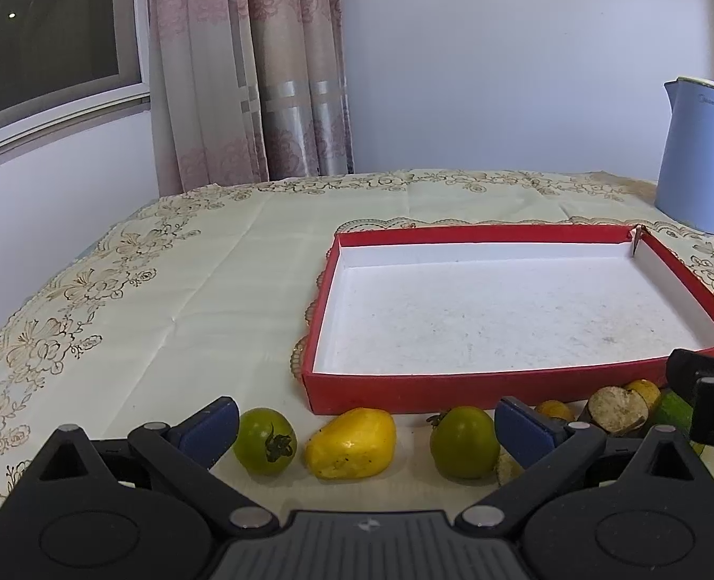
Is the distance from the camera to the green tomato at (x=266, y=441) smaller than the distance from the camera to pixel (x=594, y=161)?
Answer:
Yes.
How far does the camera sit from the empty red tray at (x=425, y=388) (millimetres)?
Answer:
206 millimetres.
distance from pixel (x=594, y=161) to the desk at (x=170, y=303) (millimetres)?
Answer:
1183 millimetres.
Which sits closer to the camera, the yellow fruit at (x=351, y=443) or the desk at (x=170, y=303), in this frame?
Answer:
The yellow fruit.
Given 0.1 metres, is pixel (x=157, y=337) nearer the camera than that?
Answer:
No.
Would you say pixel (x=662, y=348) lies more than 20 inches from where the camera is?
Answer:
No.
